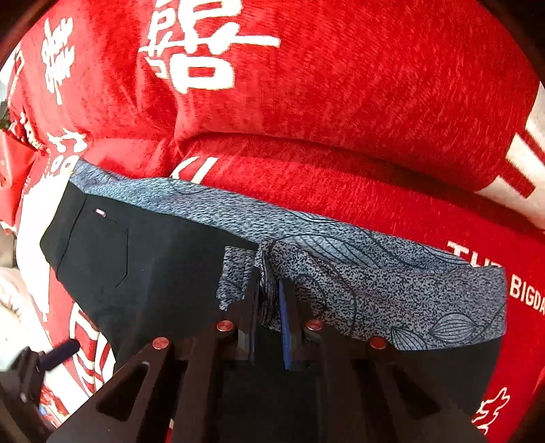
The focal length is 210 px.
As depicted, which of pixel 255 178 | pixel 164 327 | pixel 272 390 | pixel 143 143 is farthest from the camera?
pixel 143 143

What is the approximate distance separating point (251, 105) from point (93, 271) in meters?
0.264

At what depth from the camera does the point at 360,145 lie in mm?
145

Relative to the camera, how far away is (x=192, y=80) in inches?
5.50

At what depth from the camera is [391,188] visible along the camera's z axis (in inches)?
6.75

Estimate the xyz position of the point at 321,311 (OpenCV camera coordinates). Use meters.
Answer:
(0.033, 0.049, 0.118)

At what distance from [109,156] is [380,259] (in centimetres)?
43.6

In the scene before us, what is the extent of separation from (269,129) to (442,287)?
18.1cm

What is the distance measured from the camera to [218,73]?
0.126m

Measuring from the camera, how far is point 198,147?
0.839 ft

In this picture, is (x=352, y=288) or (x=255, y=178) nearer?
(x=352, y=288)

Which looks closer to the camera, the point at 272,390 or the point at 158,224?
the point at 272,390

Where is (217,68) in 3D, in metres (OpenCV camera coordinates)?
(-0.039, -0.128, 0.123)

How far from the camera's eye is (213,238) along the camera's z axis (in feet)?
0.527

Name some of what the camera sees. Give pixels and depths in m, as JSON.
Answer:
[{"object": "waistband", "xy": [375, 283], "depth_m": 0.116}, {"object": "small label", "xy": [100, 213], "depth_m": 0.216}]

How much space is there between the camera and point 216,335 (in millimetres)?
70

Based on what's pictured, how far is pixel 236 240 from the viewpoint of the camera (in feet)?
0.507

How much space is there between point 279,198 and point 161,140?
226 mm
